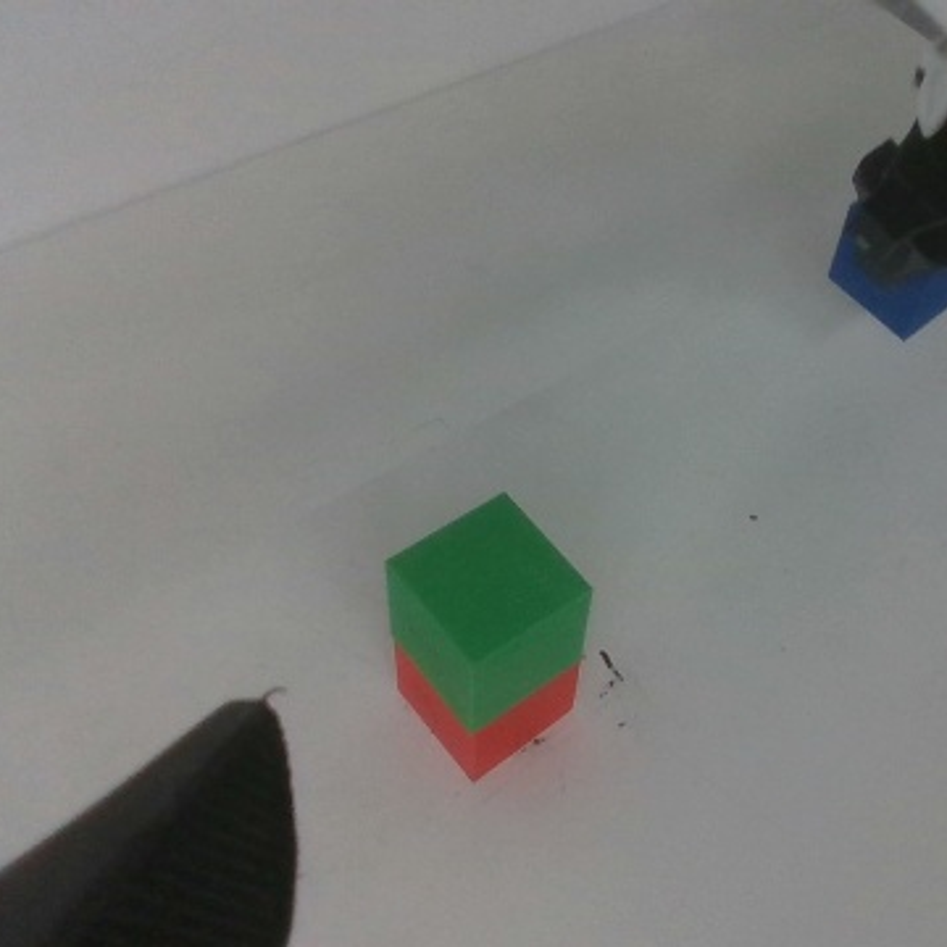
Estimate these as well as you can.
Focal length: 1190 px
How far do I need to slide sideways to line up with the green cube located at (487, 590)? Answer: 46mm to the left
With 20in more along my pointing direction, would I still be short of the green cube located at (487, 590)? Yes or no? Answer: No
